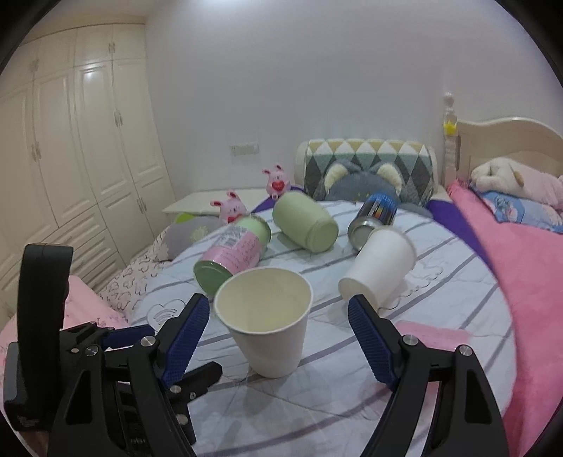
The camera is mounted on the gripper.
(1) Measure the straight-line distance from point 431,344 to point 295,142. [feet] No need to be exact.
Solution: Approximately 4 ft.
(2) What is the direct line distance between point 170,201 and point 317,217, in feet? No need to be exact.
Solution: approx 6 ft
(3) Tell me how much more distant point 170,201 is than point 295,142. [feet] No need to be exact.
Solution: 2 ft, approximately.
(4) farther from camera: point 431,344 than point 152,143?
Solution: nope
